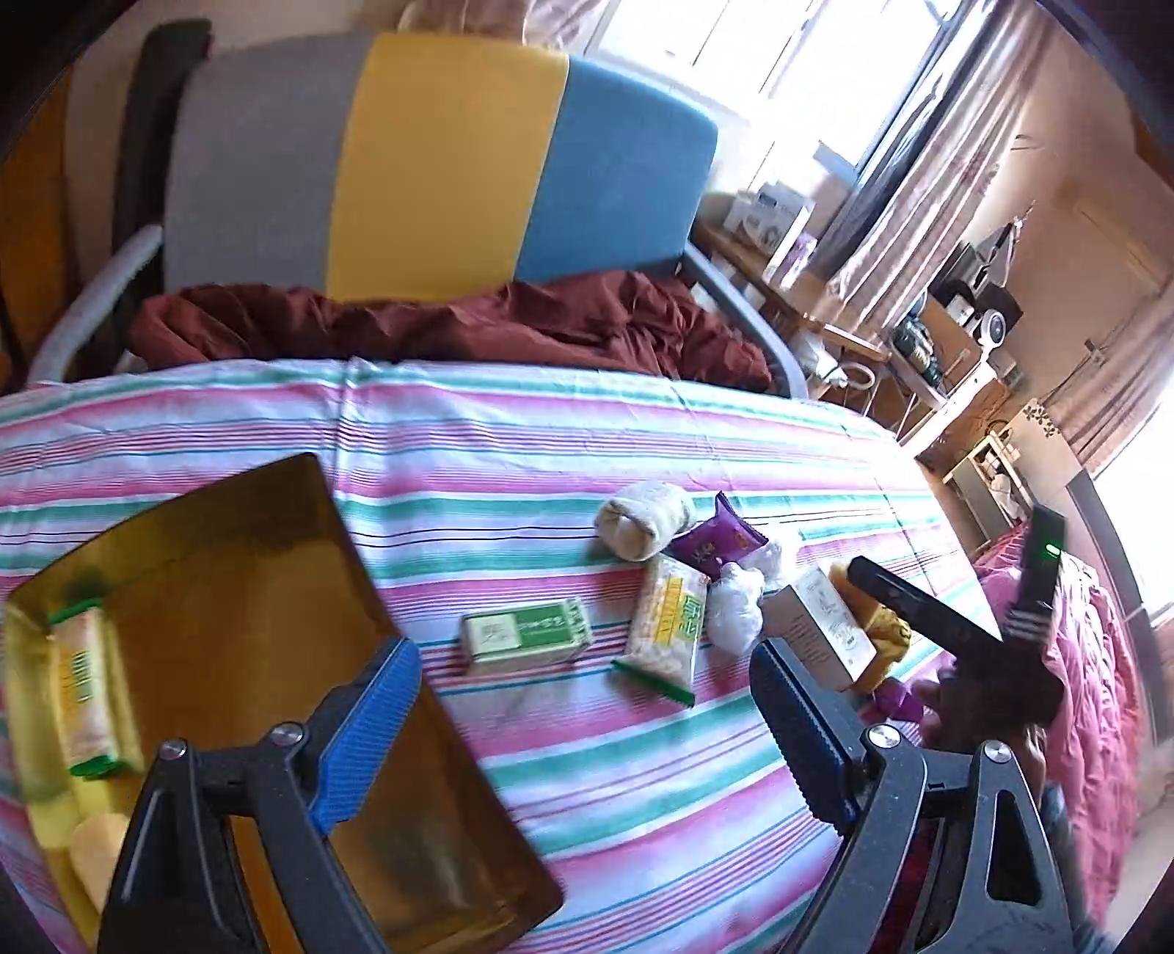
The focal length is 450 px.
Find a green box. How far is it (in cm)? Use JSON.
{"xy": [524, 632], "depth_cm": 24.1}
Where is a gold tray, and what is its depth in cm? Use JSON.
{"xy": [219, 588], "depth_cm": 21.0}
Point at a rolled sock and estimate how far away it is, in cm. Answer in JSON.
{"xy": [646, 517], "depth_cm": 30.4}
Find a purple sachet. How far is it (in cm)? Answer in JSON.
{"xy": [715, 544], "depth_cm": 33.9}
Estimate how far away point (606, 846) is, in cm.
20.7
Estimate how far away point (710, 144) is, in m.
0.701
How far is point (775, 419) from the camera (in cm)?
54.5
